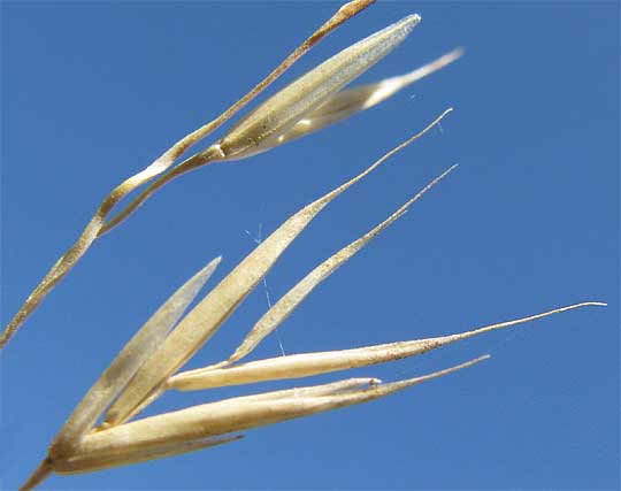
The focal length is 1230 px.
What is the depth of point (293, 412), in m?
0.025
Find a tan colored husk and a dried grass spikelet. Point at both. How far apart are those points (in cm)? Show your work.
Tan colored husk: at (329, 358), depth ≈ 2.6 cm
Dried grass spikelet: at (198, 328), depth ≈ 2.6 cm
Gap in the image plane ≈ 0.3 cm
Depth gap = 2.6 - 2.6 = 0.0 cm
Total distance = √(gap in the image plane² + depth gap²) = √(0.3² + 0.0²) = 0.3 cm
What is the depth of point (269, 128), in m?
0.028
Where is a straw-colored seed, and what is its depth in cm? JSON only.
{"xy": [230, 419], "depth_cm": 2.5}
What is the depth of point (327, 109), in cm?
2.9
